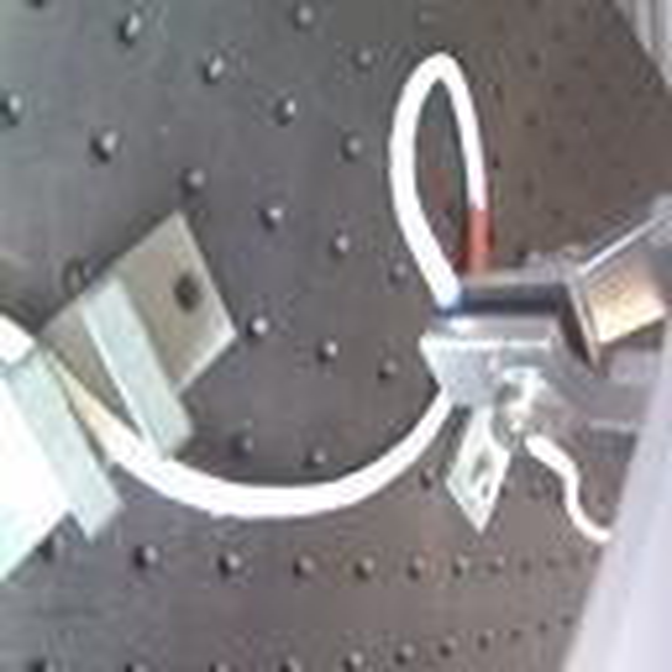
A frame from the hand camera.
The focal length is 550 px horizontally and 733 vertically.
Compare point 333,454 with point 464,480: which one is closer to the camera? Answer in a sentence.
Of point 333,454 and point 464,480, nearest the camera position is point 333,454.
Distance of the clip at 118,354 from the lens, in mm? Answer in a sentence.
The z-distance from the camera to the clip at 118,354 is 102 millimeters.
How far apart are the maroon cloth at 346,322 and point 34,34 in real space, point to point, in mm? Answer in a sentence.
I'd need a view that shows the maroon cloth, and this one doesn't.
